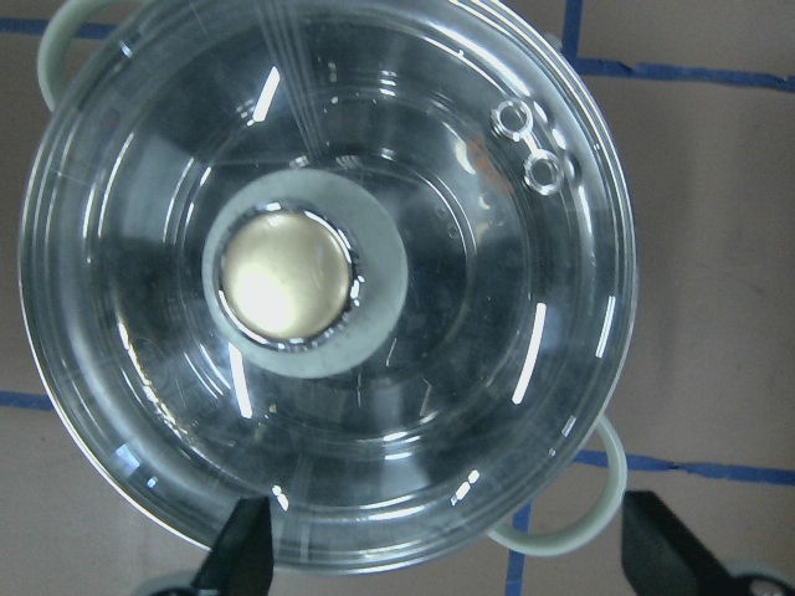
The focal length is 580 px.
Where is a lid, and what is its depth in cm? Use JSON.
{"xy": [327, 261], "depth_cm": 16.5}
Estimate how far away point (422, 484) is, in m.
0.25
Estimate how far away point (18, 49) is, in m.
0.37
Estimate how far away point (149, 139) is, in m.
0.25
